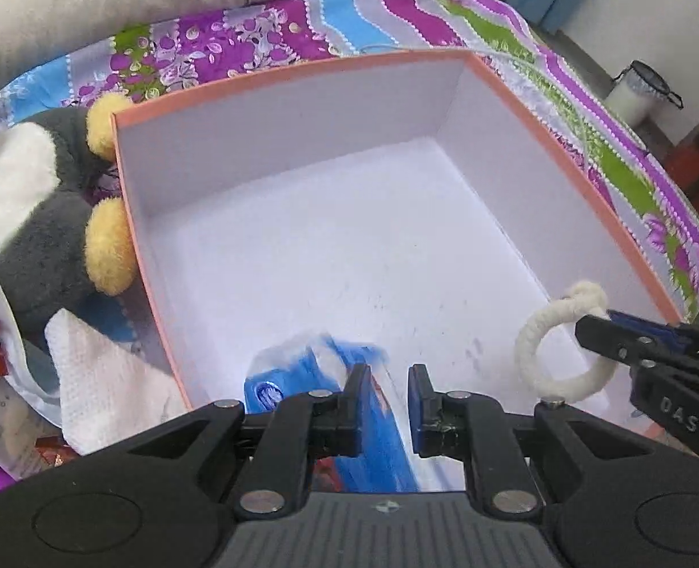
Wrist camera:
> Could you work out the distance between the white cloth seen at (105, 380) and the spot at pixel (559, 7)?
The straight-line distance between the white cloth seen at (105, 380) and the spot at pixel (559, 7) is 230.6 centimeters.
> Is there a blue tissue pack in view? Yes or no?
yes
